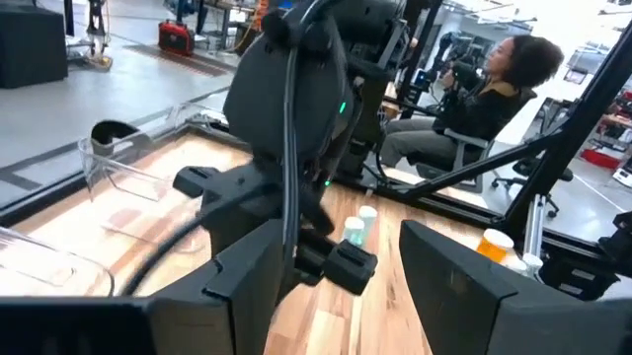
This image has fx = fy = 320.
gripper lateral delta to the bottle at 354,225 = 4.0 cm to the right
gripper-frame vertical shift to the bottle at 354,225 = 16.3 cm down
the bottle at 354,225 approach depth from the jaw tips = 31.5 cm
